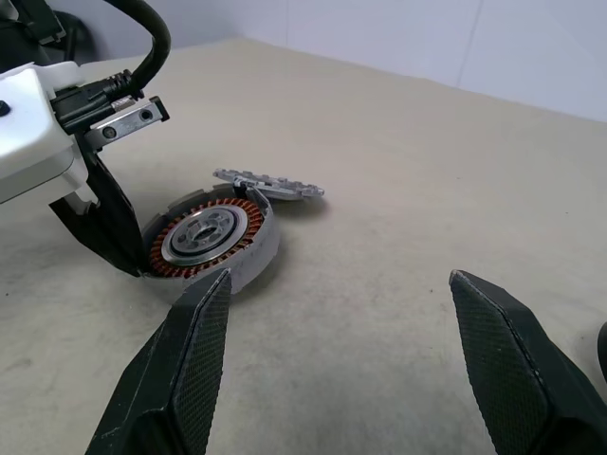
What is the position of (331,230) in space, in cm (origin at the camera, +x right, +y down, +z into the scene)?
(2.4, 0.2, 27.3)

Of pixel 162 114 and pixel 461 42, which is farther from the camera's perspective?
pixel 461 42

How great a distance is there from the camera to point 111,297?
0.727 feet

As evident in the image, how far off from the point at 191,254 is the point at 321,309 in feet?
0.266

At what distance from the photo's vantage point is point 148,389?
2.49 inches

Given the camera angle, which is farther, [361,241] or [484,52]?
[484,52]

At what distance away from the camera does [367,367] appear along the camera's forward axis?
18.6cm

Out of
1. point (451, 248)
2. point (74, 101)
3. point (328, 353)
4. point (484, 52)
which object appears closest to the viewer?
point (74, 101)

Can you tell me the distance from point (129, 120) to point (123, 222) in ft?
0.193

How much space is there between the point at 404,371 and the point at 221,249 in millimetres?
115

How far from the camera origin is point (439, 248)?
0.853 ft

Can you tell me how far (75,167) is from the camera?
133 mm

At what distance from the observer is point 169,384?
0.064 m

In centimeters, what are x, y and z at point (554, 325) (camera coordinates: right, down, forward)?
(14.3, 5.4, 20.6)

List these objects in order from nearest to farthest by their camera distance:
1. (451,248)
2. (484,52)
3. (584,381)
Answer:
1. (584,381)
2. (451,248)
3. (484,52)

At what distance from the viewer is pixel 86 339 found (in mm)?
201

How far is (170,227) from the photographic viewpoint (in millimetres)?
237

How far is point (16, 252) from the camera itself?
25.4 cm

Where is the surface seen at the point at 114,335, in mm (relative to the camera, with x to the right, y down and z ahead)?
(-100, 58, 202)

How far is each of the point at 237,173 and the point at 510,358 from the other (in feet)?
0.734

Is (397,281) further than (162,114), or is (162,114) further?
(397,281)

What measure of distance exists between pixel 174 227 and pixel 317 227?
0.101m
